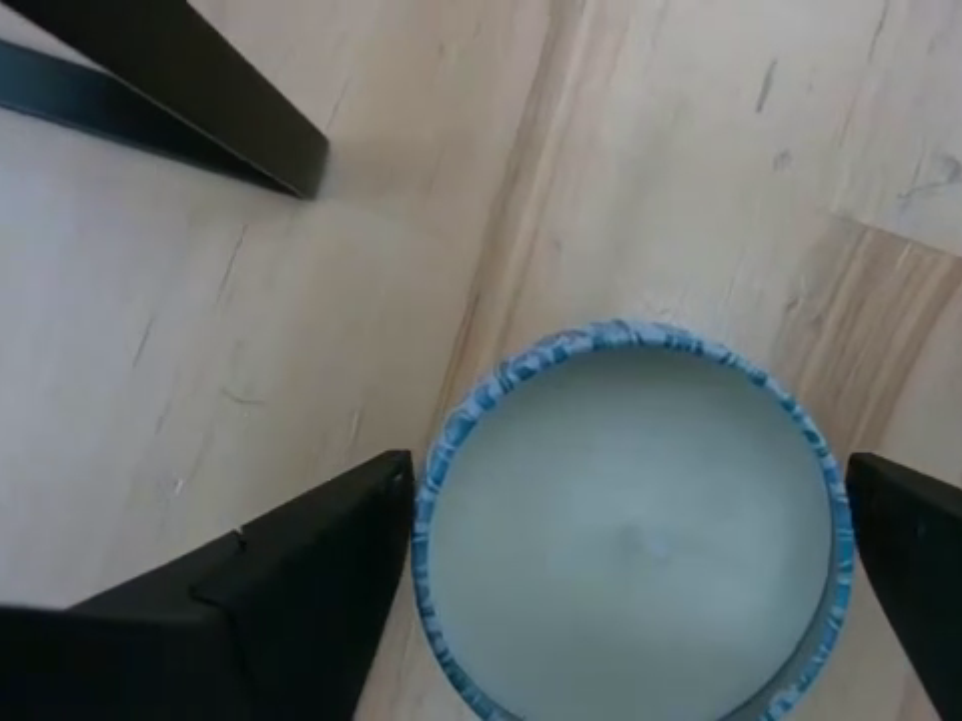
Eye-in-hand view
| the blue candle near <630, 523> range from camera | 9.3 cm |
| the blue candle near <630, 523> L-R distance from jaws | 0.2 cm left |
